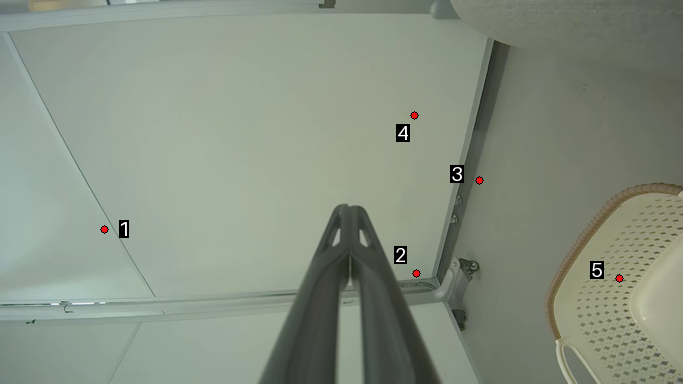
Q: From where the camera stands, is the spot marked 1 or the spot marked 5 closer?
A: The nearer one is the spot marked 5.
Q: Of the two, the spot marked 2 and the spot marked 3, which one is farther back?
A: I think the spot marked 2.
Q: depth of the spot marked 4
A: Looks like 29.4 inches.
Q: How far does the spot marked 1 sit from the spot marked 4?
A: About 42.8 inches apart.
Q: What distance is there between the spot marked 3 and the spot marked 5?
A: Just about 19.9 inches.
